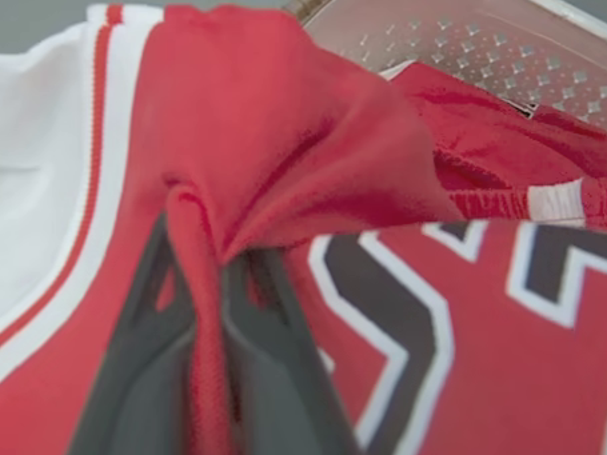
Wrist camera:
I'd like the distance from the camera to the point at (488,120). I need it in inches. 12.9 inches
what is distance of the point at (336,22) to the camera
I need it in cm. 28.1 centimetres
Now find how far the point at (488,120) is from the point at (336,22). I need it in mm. 97 millimetres
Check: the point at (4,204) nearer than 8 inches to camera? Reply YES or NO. YES
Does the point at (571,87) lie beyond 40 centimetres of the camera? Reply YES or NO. NO
